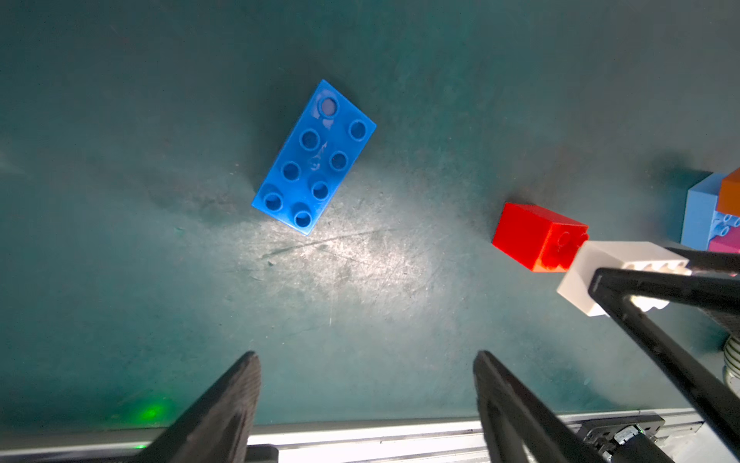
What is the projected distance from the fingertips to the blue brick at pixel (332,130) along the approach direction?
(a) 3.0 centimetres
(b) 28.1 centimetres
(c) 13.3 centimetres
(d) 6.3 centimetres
(d)
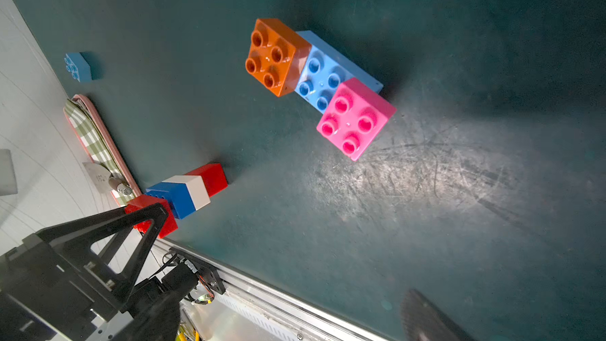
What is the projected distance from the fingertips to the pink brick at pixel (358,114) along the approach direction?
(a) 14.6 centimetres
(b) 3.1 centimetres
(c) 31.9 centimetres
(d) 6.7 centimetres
(d)
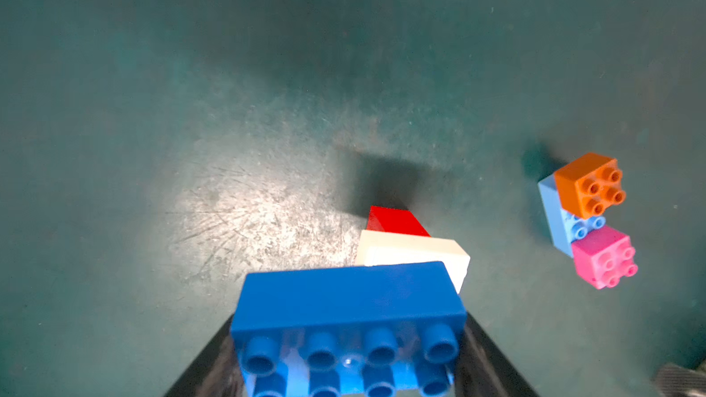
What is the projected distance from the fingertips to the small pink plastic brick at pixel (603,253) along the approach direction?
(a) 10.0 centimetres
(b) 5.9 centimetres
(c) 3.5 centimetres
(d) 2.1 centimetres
(a)
